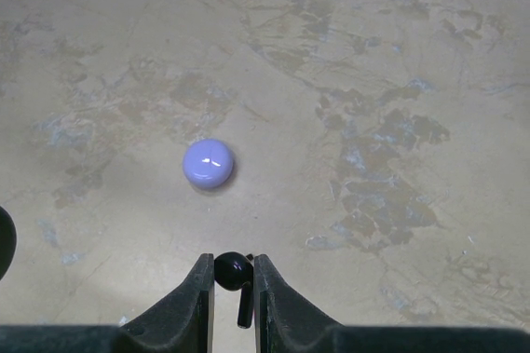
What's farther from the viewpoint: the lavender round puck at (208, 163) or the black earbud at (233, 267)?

The lavender round puck

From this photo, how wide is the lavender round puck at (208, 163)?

4.9 centimetres

